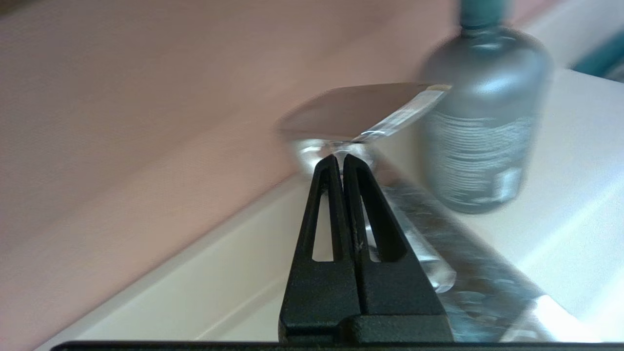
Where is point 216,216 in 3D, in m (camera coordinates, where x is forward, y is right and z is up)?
(0.253, -0.077, -0.029)

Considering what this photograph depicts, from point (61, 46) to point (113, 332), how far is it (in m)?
0.212

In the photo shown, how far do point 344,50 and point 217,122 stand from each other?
0.105 meters

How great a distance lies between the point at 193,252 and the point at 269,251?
0.066m

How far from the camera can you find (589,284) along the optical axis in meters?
0.281

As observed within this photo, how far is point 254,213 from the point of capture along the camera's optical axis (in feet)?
0.858

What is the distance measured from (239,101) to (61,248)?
0.151 meters

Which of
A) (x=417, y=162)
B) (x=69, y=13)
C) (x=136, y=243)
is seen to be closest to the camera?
(x=69, y=13)

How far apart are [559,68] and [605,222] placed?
6.89 inches

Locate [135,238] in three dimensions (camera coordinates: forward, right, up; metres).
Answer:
(0.228, -0.129, -0.042)

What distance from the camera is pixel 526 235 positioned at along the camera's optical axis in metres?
0.247

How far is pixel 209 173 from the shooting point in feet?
0.753

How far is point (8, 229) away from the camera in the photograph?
7.20 inches

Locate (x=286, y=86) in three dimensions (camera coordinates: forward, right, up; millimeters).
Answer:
(223, -18, 67)

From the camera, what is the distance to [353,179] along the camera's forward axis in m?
0.111

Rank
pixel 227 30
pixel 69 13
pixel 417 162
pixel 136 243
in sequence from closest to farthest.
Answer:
pixel 69 13
pixel 227 30
pixel 136 243
pixel 417 162

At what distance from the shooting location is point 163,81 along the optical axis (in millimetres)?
183

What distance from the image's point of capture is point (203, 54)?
7.33 inches

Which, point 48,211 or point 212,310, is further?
point 212,310

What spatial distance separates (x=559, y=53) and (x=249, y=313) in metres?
0.407

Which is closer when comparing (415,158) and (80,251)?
(80,251)

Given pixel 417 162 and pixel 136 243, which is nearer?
pixel 136 243

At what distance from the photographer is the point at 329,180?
0.384 feet
